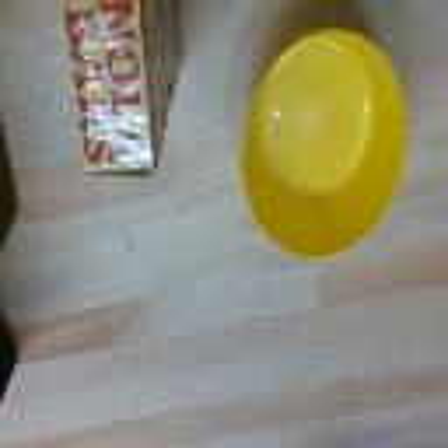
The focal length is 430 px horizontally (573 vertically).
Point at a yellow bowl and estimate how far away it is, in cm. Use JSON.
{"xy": [327, 138], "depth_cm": 32.0}
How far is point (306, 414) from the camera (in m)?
0.412
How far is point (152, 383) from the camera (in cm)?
39.8
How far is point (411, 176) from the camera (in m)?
0.333
